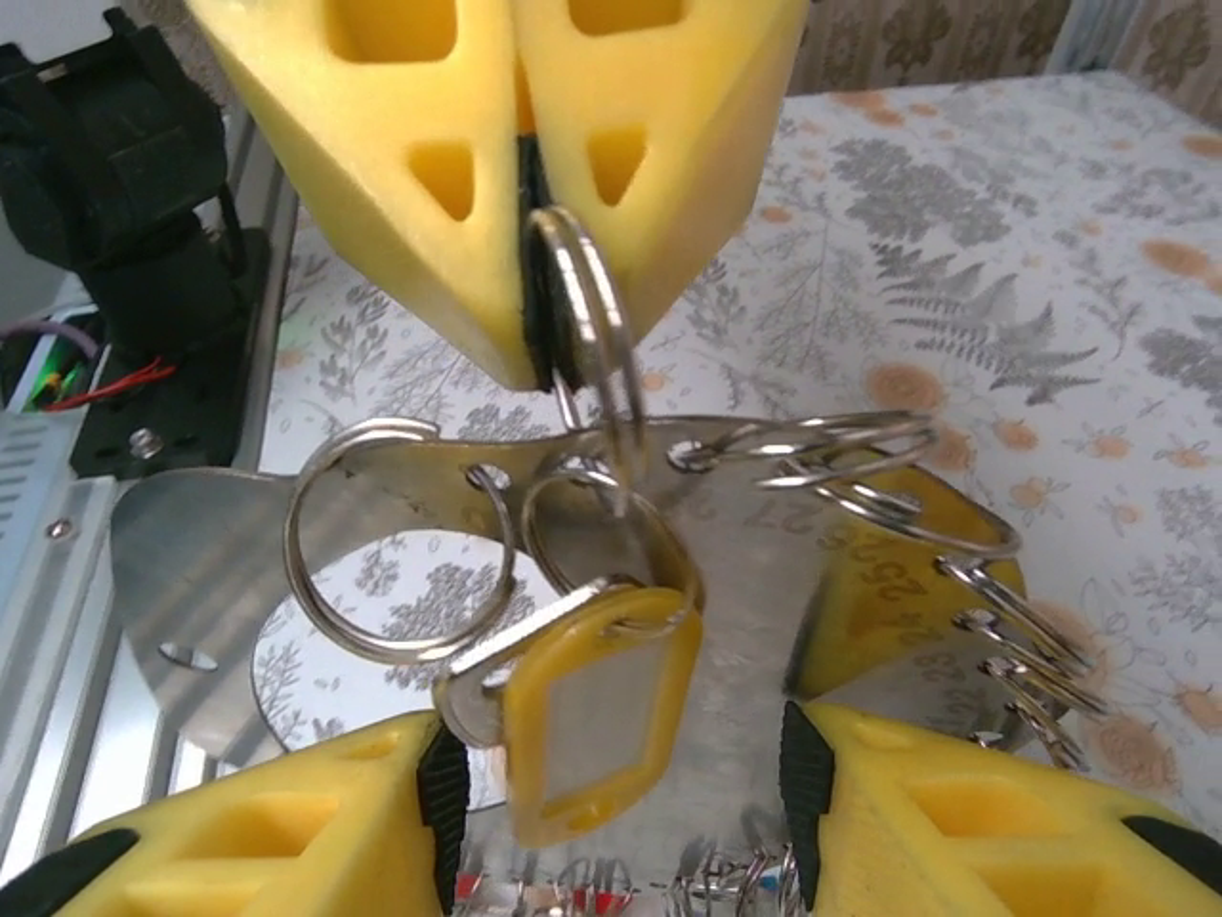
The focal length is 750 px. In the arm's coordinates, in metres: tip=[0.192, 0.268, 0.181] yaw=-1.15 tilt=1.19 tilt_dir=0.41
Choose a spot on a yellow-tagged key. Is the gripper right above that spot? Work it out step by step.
Yellow-tagged key: pixel (592, 707)
Spot straight below the gripper: (626, 742)
Error right in the image ≈ -0.004 m
Error up in the image ≈ 0.000 m
Image right, in the arm's axes = (cos(yaw), sin(yaw)) = (cos(-1.15), sin(-1.15)) = (0.408, -0.913)
Image up, in the arm's axes = (-sin(yaw), cos(yaw)) = (0.913, 0.408)
Move = error right × image right + error up × image up = -0.004 × (0.408, -0.913) + 0.000 × (0.913, 0.408) = (-0.002, 0.004) m
Target = tip + move = (0.192, 0.268) + (-0.002, 0.004) = (0.190, 0.272) m
Distance to move = √((-0.002)² + 0.004²) = 0.004 m
Lined up (within 0.02 m)? 0.004 < 0.02, so yes
